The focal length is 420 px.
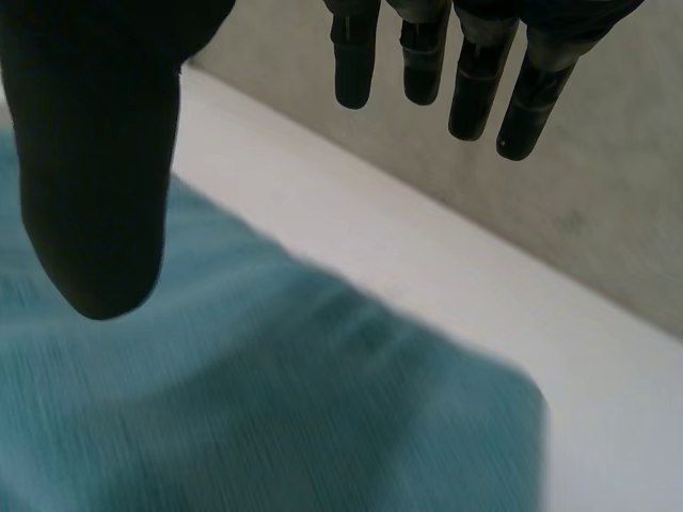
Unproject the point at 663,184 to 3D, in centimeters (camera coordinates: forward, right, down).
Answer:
(51.3, 40.1, -8.5)

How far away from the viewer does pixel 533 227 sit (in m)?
0.603

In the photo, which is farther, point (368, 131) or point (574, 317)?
point (368, 131)

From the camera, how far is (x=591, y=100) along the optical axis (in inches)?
20.96

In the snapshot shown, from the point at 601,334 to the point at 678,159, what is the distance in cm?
23.6

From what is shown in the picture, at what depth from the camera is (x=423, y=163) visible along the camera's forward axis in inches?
26.29

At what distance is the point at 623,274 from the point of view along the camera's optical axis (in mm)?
556

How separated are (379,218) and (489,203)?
0.680 feet

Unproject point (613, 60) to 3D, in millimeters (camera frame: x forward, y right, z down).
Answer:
(512, 339, -237)

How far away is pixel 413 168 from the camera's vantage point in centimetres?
67.8

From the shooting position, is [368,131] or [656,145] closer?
[656,145]

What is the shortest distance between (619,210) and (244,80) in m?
0.675

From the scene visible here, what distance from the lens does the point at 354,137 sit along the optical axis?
0.720m

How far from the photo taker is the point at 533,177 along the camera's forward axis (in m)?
0.589

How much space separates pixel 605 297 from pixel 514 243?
5.43 inches

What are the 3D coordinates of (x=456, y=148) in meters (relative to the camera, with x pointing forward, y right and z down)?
(0.635, 0.179, -0.157)

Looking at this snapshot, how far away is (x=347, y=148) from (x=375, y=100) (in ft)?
0.304

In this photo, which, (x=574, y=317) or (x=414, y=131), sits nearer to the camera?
(x=574, y=317)

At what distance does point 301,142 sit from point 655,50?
1.561 feet

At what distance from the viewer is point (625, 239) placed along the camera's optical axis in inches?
21.51

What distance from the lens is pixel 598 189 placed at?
0.550 m
